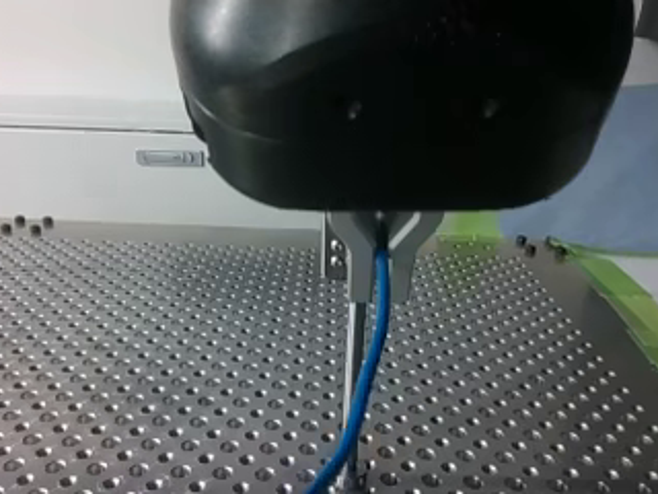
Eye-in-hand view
<question>the depth at the post seen at <354, 348>?
A) 18.6 cm
B) 27.2 cm
C) 39.9 cm</question>
<answer>B</answer>
<question>Distance of the spot at pixel <208, 301> from the lens?
A) 48.5 cm
B) 75.1 cm
C) 116.2 cm</question>
<answer>A</answer>
<question>Tell me the distance from the camera to the spot at pixel <650, 124>.
A) 721.9 cm
B) 96.7 cm
C) 188.9 cm
D) 369.3 cm</question>
<answer>B</answer>
<question>Tell me how far into the scene the spot at pixel <253, 215> sits, measured from the camera.
A) 263.4 cm
B) 113.1 cm
C) 172.6 cm
D) 402.0 cm</question>
<answer>B</answer>
<question>Which of the spot at pixel <114, 83> and the spot at pixel <646, 301> is the camera farther from?
A) the spot at pixel <114, 83>
B) the spot at pixel <646, 301></question>
<answer>A</answer>
